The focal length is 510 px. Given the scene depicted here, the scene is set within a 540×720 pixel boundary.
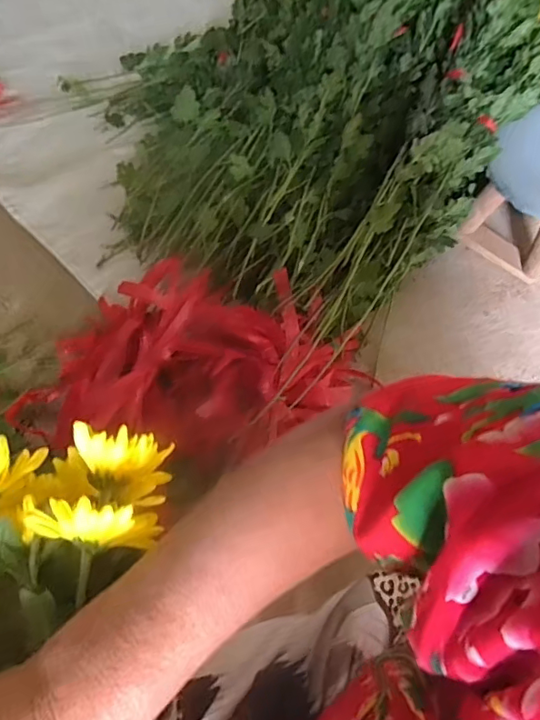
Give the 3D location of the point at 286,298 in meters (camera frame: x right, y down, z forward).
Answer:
(0.030, -0.103, 0.862)

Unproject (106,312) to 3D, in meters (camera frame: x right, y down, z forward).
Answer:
(-0.281, -0.082, 0.898)

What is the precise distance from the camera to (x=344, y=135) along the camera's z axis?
85.6cm

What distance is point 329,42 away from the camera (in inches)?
34.61

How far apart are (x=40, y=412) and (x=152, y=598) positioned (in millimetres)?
700

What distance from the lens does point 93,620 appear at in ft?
0.827

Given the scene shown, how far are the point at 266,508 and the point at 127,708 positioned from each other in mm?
108

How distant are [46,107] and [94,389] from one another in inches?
32.64

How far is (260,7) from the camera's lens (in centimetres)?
114.4

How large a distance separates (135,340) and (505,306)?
67.8 cm

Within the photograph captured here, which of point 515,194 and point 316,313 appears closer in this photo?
point 316,313

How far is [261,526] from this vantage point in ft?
0.872

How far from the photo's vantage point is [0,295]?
0.975m

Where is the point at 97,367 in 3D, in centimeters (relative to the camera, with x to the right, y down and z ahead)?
(-27.5, 1.3, 83.2)

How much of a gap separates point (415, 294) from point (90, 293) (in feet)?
2.006

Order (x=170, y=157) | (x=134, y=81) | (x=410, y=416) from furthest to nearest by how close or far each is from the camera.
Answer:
1. (x=134, y=81)
2. (x=170, y=157)
3. (x=410, y=416)

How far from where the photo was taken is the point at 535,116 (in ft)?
3.137

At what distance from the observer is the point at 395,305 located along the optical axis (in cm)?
94.9

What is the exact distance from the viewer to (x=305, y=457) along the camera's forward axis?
0.279 metres

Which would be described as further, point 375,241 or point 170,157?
point 170,157

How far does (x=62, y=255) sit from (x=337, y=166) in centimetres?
55.1

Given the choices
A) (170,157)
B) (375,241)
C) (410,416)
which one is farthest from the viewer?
(170,157)

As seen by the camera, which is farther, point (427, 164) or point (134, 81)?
point (134, 81)
